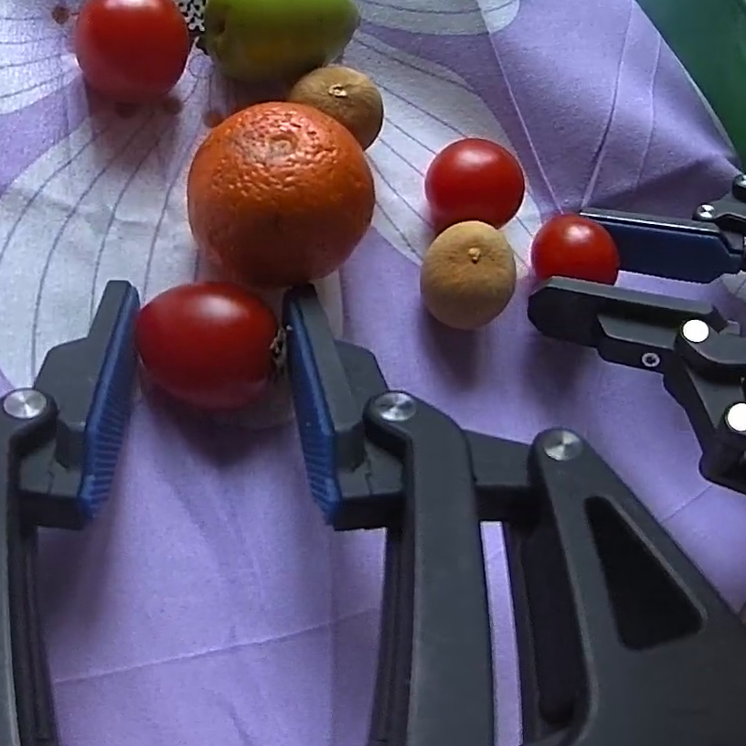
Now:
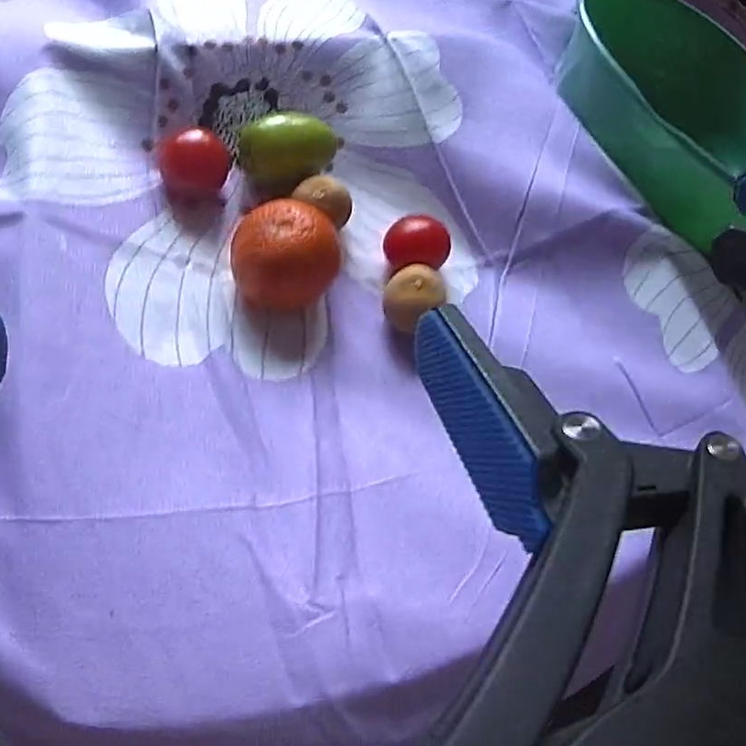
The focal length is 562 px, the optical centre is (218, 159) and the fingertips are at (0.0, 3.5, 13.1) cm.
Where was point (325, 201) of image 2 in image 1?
[347, 104]
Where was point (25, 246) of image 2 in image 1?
out of view
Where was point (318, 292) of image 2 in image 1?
[335, 257]
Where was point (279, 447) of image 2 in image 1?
[272, 544]
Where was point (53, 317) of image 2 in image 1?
out of view
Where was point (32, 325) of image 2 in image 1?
out of view
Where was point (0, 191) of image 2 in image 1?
out of view
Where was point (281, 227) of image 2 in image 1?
[276, 146]
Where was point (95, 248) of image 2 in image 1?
out of view
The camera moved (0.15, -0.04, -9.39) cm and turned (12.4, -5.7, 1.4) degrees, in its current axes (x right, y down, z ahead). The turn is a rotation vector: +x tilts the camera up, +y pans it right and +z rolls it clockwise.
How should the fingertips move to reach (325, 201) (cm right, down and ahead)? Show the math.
Match in image 1: (347, 104)
Lens distortion: small
With the camera's turn undone = (347, 104) rotated by (-12.4, 5.7, -1.4) degrees = (408, 222)
Shift in x = 408 - 325 = 83 px
Pixels from centre = 408 - 218 = 190 px
Depth = (focal length · move right - pixels from centre · move ahead) / shift = (562 · 0.15 - 190 · (-9.39)) / 83 = (84.3 - (-1784.1)) / 83 = 1868.4 / 83 = 22.5 cm
Right of the camera = (x - centre x) · depth / focal length = (325 - 218) · 22.5 / 562 = 4.3 cm
Down from the camera = (y - centre y) · depth / focal length = (201 - 159) · 22.5 / 562 = 1.7 cm
From the fingertips = (right, down, depth) - fingertips = (4.3, 1.7, 22.5) - (0.0, 3.5, 13.1) = (4.3, -1.8, 9.4) cm
Would closing now pinch that exact spot? no
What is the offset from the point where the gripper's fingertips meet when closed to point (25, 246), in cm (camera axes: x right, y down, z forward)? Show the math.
Match in image 1: out of view, so can't triangulate
Depth ≈ 19.3 cm
Right of the camera ≈ -7.0 cm
Down from the camera ≈ 3.1 cm
From the fingertips = (right, down, depth) - fingertips = (-7.0, 3.1, 19.3) - (0.0, 3.5, 13.1) = (-7.0, -0.4, 6.2) cm
Would closing now pinch that exact spot? no
